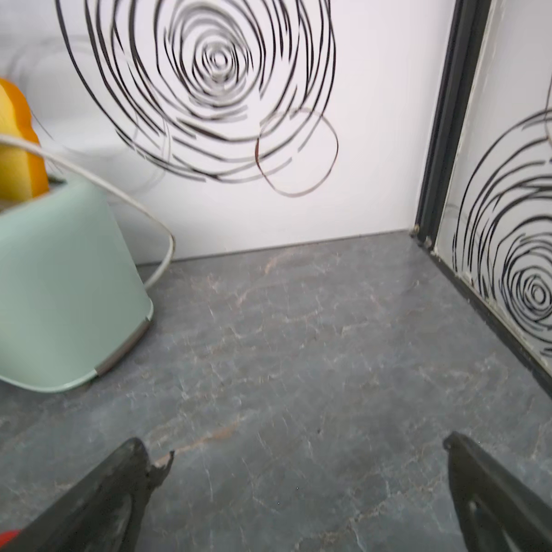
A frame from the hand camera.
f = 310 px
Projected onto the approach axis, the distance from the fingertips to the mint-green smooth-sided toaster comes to 13.7 cm.
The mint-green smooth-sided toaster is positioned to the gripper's left.
